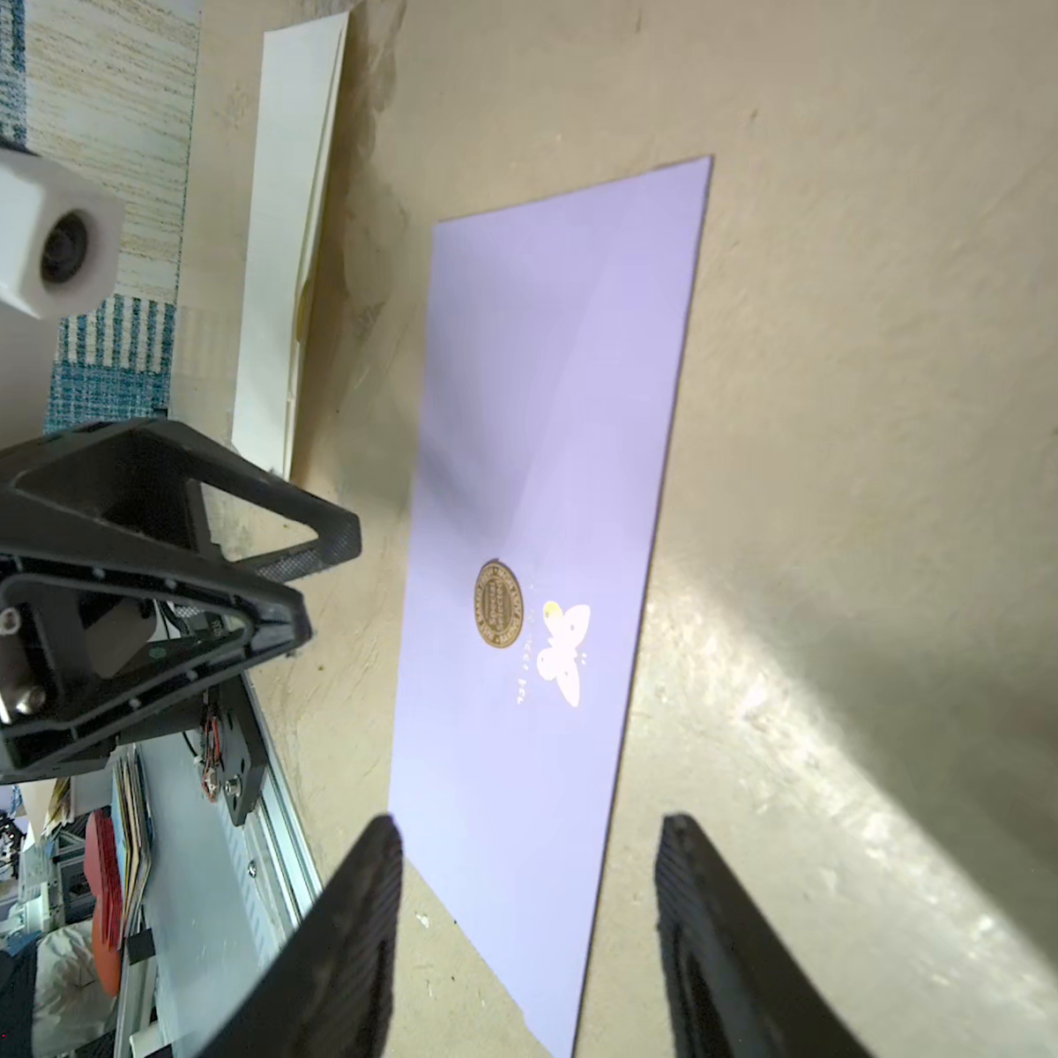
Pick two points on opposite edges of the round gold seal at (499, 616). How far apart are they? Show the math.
Physical span ≈ 2.5 cm
Endpoints: (499, 561), (499, 647)
Span in the image = 647 - 561 = 86 px
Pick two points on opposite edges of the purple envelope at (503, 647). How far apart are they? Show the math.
Physical span ≈ 21.9 cm
Endpoints: (460, 924), (574, 193)
Span in the image = sqrt((574 - 460)^2 + (924 - 193)^2) = 740 px
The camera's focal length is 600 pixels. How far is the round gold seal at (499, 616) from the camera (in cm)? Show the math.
Distance from the camera = focal length * physical span / span in the image = 600 * 2.5 / 86 = 17.4 cm
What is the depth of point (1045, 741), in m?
0.09
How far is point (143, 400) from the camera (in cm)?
61.2
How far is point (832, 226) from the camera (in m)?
0.11
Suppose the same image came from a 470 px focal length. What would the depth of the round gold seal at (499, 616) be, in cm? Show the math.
Distance from the camera = focal length * physical span / span in the image = 470 * 2.5 / 86 = 13.7 cm
